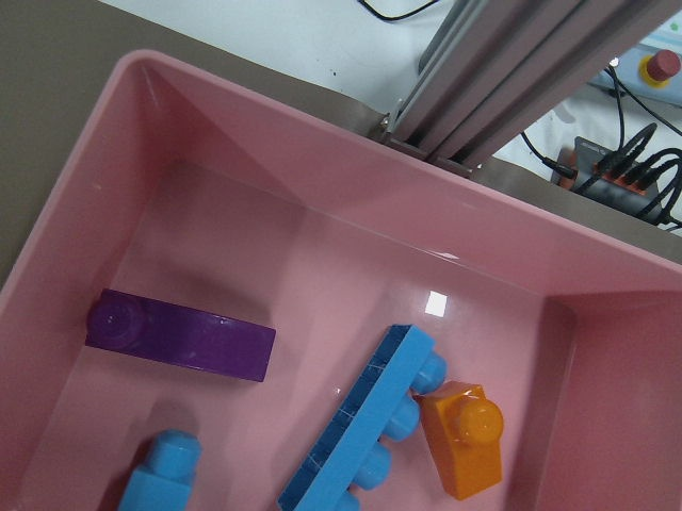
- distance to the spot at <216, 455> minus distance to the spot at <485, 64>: 53 millimeters
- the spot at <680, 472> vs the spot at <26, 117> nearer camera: The spot at <680, 472>
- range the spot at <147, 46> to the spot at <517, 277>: 295 millimeters
